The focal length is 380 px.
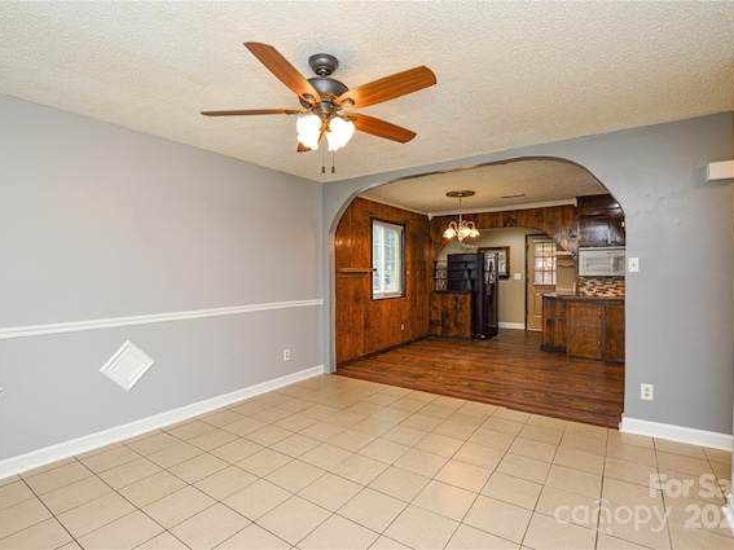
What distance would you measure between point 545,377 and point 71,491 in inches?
183

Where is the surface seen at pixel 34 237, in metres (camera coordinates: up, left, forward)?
(0.26, 2.26, 2.56)

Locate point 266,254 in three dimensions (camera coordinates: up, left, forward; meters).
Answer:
(0.23, 1.12, 4.17)

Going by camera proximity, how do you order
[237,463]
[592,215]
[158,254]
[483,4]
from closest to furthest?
[483,4]
[237,463]
[158,254]
[592,215]

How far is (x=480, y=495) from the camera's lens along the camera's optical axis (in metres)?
2.21

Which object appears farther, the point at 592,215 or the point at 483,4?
the point at 592,215

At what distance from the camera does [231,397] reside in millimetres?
3780

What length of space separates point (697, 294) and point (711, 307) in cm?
12

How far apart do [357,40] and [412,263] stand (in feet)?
17.6

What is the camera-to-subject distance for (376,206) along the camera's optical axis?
6.12 metres

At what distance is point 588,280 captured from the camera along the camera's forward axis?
6157mm

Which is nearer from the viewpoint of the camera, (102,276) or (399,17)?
(399,17)

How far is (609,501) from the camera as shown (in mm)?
2133

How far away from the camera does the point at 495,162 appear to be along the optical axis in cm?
367

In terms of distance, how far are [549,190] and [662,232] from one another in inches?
108

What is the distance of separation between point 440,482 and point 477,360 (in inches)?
134

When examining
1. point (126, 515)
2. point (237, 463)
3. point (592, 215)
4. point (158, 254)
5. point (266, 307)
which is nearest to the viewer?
point (126, 515)

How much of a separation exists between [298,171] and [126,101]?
194cm

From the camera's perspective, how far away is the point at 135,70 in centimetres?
215

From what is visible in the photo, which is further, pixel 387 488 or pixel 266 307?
pixel 266 307

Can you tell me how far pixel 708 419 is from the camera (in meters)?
2.78

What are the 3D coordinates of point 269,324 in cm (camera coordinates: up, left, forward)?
(-55, 109, 421)

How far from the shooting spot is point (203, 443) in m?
2.92
